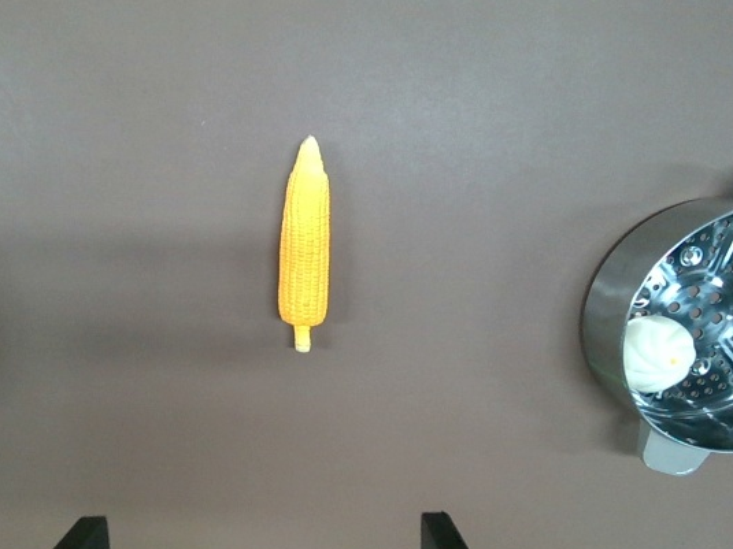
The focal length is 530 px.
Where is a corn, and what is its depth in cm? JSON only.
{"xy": [303, 288], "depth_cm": 51.9}
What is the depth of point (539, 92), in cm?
49.6
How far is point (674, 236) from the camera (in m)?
0.47
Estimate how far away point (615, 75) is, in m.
0.49
